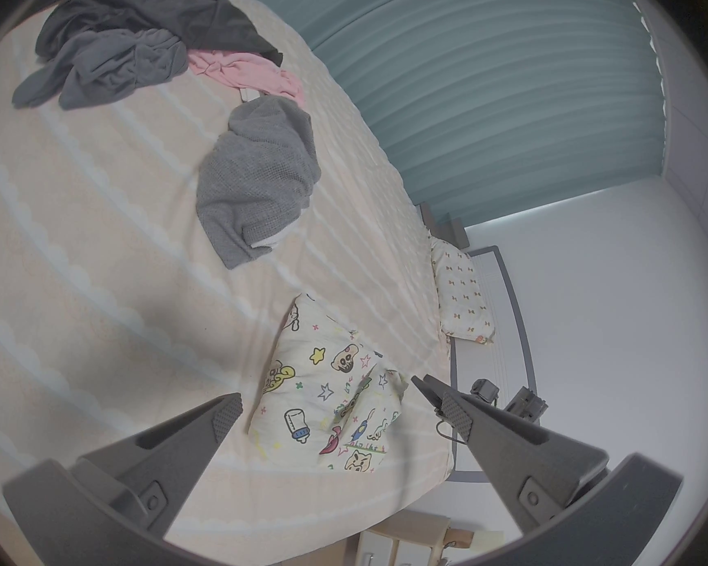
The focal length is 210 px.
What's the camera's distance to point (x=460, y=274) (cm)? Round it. I'd say 127 centimetres.
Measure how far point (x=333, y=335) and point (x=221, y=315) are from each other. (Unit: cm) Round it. They're about 14 centimetres apart.
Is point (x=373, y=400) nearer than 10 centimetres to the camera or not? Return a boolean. False
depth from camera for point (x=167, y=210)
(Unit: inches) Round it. 6 inches or so.
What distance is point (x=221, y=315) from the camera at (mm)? The depth is 191 millimetres.
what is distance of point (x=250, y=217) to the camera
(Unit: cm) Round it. About 20 centimetres from the camera.
